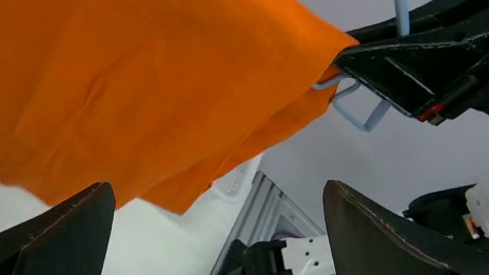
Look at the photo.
**Question:** left or right of the gripper, the orange cloth @ (158, 63)?
**Answer:** Left.

**Question:** After going 30 centimetres forward, am I still short of the orange cloth @ (158, 63)? (yes/no)
**Answer:** No.

